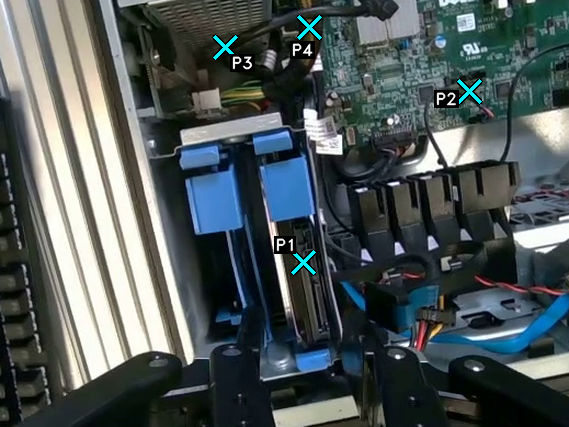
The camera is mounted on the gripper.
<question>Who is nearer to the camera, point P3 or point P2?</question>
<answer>point P3</answer>
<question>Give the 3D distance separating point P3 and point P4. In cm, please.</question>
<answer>4.9</answer>
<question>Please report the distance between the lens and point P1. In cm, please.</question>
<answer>20.5</answer>
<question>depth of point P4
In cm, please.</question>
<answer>23.7</answer>
